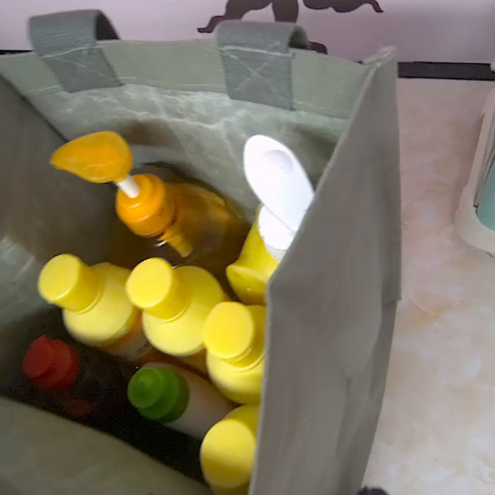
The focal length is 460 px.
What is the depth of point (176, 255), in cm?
33.6
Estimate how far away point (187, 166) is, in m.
0.331
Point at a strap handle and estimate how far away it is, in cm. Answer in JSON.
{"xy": [257, 44], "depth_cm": 22.6}
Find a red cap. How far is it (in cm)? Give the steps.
Pixel: (51, 361)
Endpoints: (25, 357), (77, 372)
Size in pixels = √((77 − 25)² + (372 − 357)²) = 54 px
True size ≈ 3.5 cm
Distance from the camera = focal length × true size / size in pixels = 460 × 3.5 / 54 = 29.8 cm
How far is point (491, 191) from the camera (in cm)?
38.7
